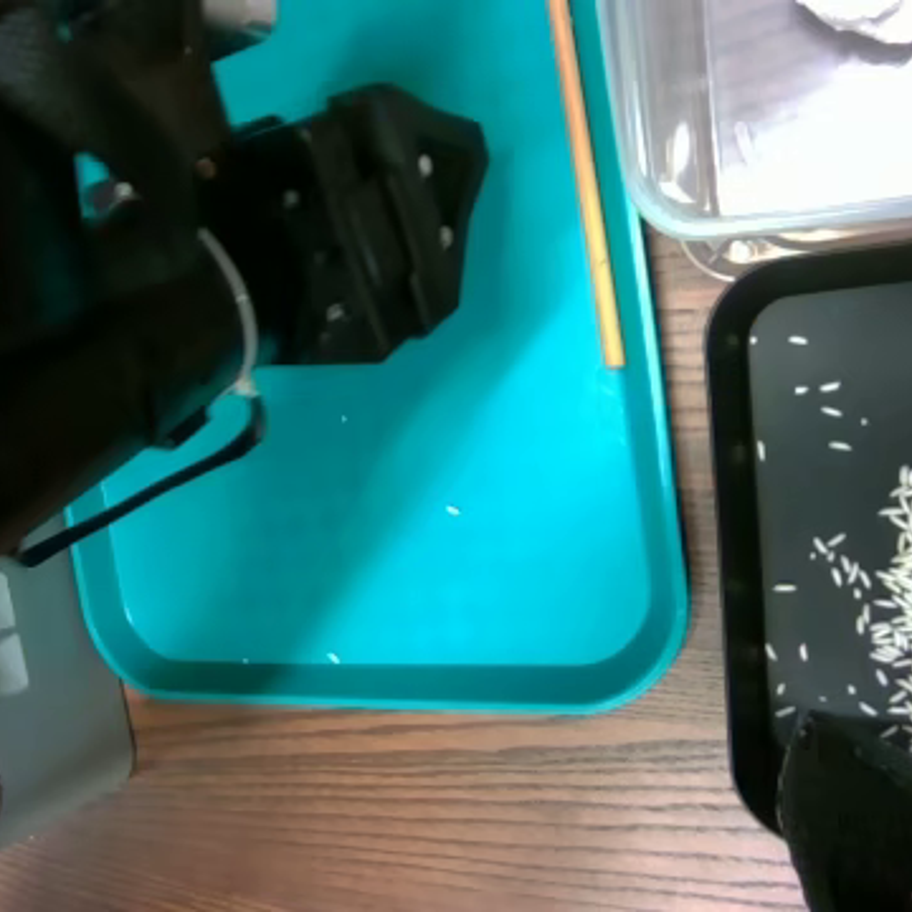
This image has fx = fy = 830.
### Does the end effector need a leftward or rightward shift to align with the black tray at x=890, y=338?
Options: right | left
right

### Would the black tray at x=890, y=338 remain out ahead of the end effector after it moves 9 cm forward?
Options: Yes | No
Yes

